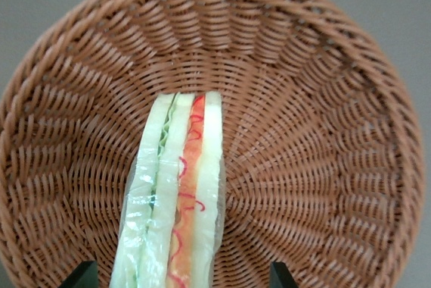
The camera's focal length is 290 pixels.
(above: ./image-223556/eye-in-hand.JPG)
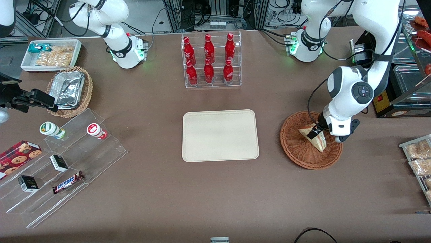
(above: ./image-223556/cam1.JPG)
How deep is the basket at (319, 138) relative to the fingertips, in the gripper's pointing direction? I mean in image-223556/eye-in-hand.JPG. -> 82 millimeters or so.
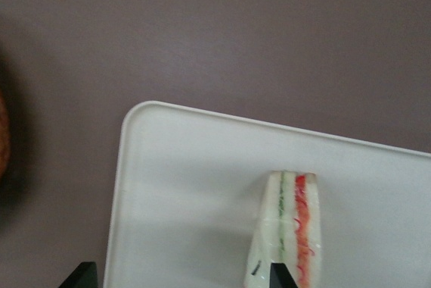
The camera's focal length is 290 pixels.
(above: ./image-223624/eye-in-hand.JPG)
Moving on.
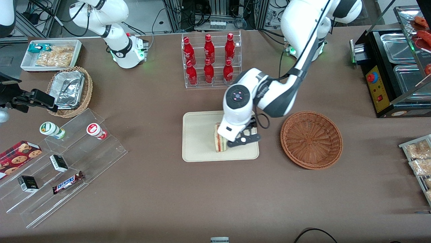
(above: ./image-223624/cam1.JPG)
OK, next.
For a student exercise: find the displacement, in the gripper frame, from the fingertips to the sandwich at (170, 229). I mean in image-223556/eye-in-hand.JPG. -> Shift 6 millimeters left, 26 millimeters up and 11 millimeters back.
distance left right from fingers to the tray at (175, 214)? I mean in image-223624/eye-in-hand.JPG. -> 23 millimeters left, roughly.
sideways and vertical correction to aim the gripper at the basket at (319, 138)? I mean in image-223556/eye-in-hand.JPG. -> Translate 103 millimeters right and 67 millimeters up.
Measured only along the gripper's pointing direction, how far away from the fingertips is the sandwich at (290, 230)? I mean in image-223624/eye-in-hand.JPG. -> About 103 millimeters.
